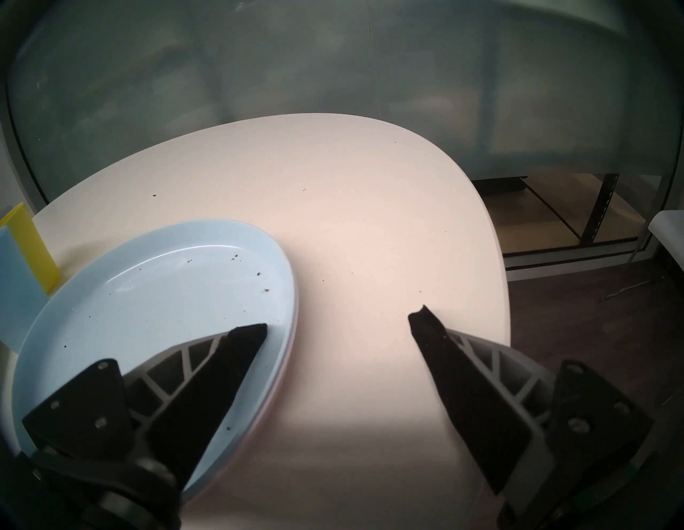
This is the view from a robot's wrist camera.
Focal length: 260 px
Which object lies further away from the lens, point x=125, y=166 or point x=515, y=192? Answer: point x=515, y=192
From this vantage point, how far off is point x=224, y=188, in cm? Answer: 29.0 centimetres
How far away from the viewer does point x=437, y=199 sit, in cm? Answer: 20.3 centimetres
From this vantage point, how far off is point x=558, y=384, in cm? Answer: 5.7 centimetres
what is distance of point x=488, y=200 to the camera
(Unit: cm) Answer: 136.6 centimetres
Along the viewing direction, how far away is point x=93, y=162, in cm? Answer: 76.1 centimetres
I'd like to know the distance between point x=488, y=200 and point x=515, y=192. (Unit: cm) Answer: 19.8 centimetres
